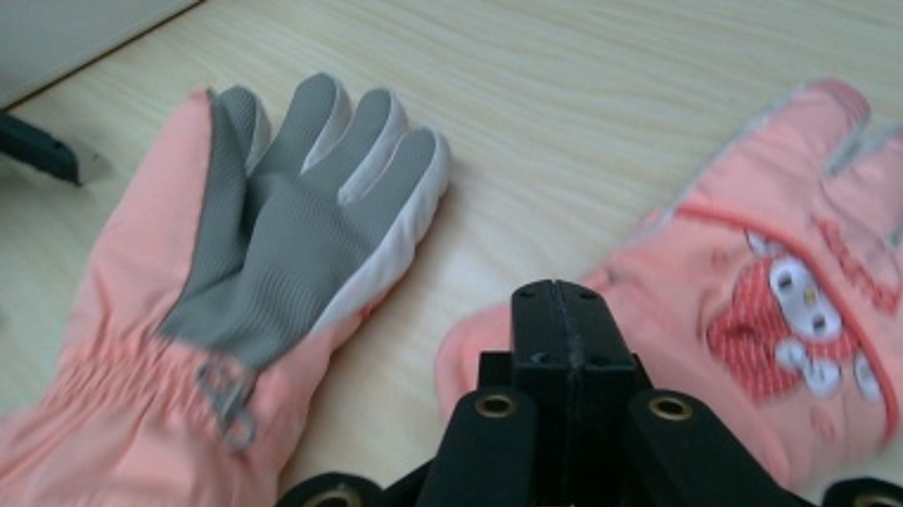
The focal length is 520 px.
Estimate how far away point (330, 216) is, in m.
0.192
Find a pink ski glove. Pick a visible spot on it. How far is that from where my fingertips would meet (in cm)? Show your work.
Where the fingertips would meet: pixel (542, 314), depth ≈ 11.2 cm
Pink ski glove: pixel (259, 238), depth ≈ 18.1 cm
Ahead = object depth - fingertip depth = 18.1 - 11.2 = 6.9 cm
Right of the fingertips ≈ -9.4 cm
Down from the fingertips ≈ -2.3 cm
Distance = sqrt(ahead^2 + right^2 + down^2) = sqrt(6.9^2 + (-9.4)^2 + (-2.3)^2) = 11.9 cm
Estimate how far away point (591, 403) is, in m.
0.077
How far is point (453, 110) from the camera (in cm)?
25.7
